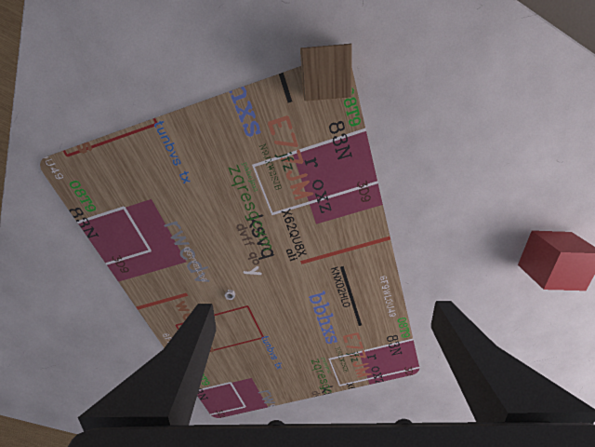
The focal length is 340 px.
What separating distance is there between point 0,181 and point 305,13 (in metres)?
1.339

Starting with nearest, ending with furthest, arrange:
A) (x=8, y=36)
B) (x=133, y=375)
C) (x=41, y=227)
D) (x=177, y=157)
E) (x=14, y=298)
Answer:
1. (x=133, y=375)
2. (x=177, y=157)
3. (x=41, y=227)
4. (x=14, y=298)
5. (x=8, y=36)

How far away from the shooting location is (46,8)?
24.9 centimetres

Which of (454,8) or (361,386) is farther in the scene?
(361,386)

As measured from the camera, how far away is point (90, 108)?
0.922 feet

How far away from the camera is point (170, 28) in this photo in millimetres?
256

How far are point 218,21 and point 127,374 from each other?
1.351 ft

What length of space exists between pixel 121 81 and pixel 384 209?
0.832 ft

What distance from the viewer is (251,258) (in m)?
0.347

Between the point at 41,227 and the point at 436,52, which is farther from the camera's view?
the point at 41,227

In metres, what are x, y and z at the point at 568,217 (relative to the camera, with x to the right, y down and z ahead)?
(0.267, -0.006, 0.333)

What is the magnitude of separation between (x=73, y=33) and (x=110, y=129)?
0.073 m

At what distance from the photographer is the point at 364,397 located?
0.450 meters

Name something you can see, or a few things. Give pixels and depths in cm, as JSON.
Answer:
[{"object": "block", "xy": [326, 72], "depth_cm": 23.7}, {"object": "nut", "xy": [230, 296], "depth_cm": 36.6}, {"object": "cube", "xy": [559, 261], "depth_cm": 30.6}]

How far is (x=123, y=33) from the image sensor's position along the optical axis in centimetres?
25.7

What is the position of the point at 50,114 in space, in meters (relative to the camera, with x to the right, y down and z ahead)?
(-0.207, -0.091, 0.283)

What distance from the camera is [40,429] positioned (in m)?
1.739

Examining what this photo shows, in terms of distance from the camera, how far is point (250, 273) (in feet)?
1.165
